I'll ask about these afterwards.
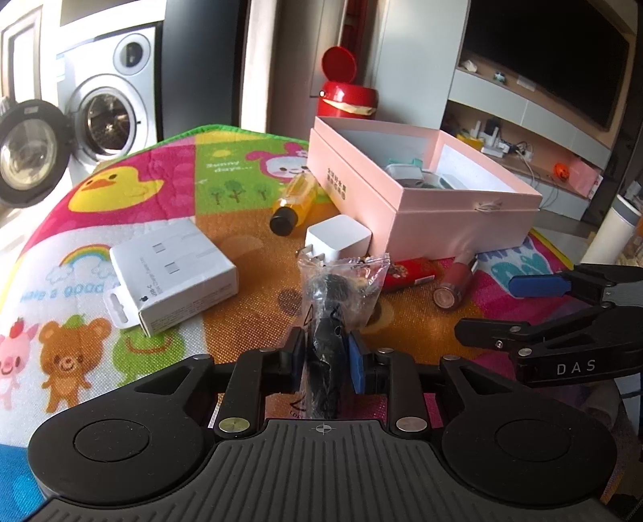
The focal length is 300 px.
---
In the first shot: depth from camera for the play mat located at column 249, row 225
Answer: 25.3 cm
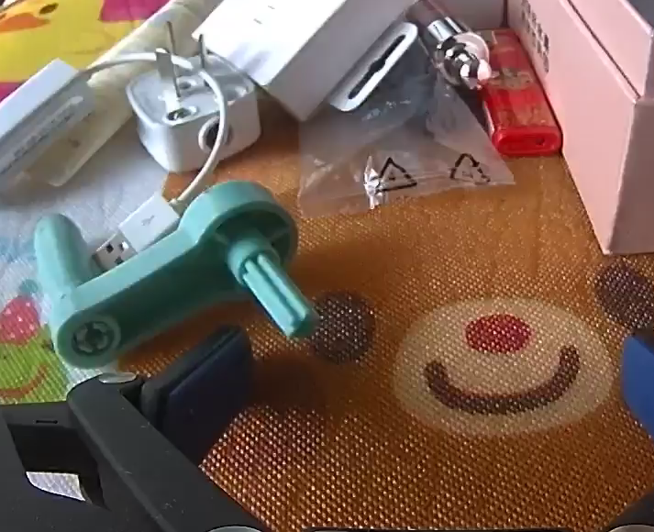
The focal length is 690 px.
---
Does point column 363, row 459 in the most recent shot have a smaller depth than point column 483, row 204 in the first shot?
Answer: Yes
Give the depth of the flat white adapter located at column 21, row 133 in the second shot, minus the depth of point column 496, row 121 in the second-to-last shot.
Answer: -151.1 cm
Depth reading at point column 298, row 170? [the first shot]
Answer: 35.5 cm
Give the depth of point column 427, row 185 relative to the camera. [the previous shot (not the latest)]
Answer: 33.6 cm
